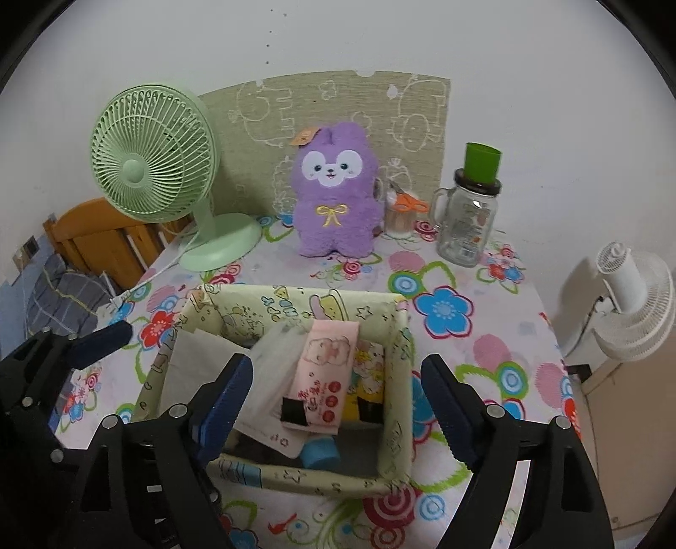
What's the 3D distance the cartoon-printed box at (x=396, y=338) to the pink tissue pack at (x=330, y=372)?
5.6 cm.

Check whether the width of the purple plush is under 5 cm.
No.

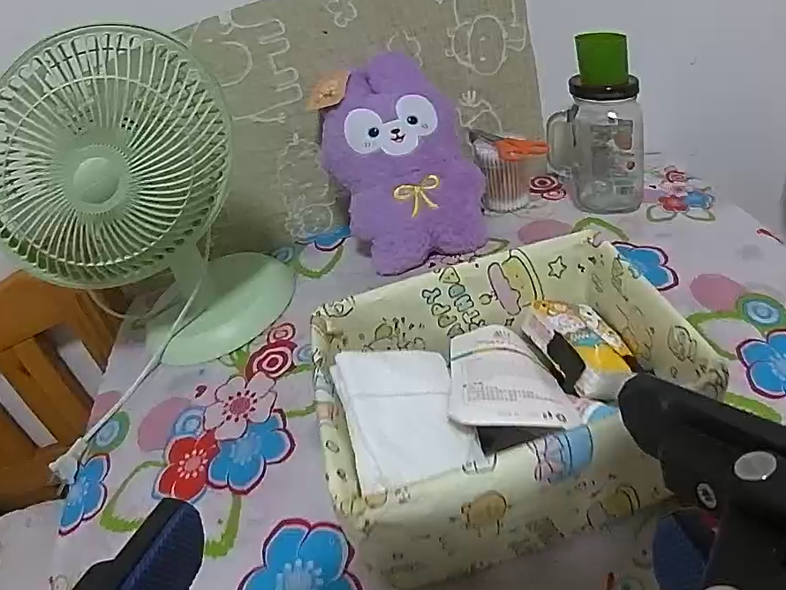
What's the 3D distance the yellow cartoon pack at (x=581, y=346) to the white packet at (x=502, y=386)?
5.5 cm.

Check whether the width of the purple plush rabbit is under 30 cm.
Yes.

